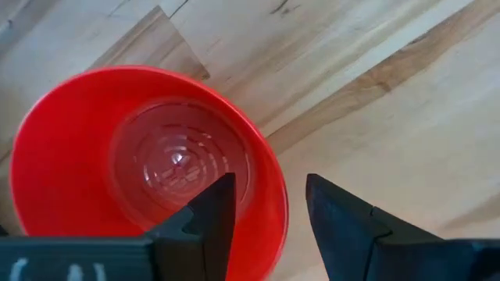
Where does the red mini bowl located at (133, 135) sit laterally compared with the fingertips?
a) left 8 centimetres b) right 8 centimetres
a
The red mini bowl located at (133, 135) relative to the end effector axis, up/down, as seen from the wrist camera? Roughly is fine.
up 1 centimetre
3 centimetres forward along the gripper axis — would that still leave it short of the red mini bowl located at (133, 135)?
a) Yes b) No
a
